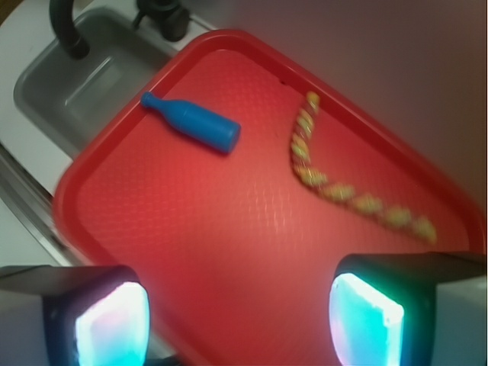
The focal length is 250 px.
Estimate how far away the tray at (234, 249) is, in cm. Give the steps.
Real size ~ 31.3 cm
Edges: (154, 329), (366, 116)
Apparent size = sqrt((366 - 154)**2 + (329 - 116)**2) = 301 px
Depth = focal length * real size / apparent size = 250 * 31.3 / 301 = 26.0 cm
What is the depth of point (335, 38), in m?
0.243
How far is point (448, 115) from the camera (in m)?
0.222
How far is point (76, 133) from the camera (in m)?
0.289
